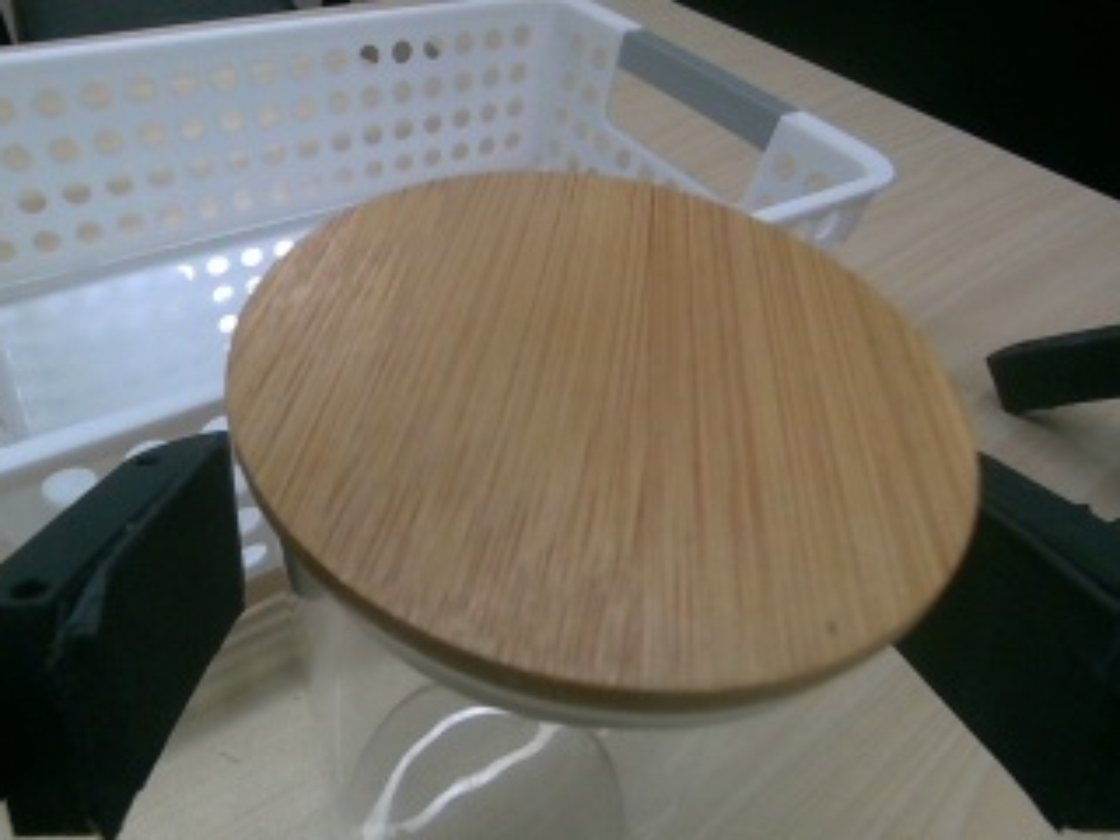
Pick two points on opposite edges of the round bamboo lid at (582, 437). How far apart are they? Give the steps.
Physical size ≈ 5.5 cm
Edge pixels: (229, 378), (975, 503)
Size in the image = sqrt((975 - 229)^2 + (503 - 378)^2) = 756 px
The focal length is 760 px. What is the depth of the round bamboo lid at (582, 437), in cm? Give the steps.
Depth = focal length * physical size / size in the image = 760 * 5.5 / 756 = 5.5 cm
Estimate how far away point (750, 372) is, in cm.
6.2
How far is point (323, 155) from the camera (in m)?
0.299
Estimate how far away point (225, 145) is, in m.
0.275
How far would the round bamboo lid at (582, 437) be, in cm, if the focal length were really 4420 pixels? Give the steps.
Depth = focal length * physical size / size in the image = 4420 * 5.5 / 756 = 32.2 cm
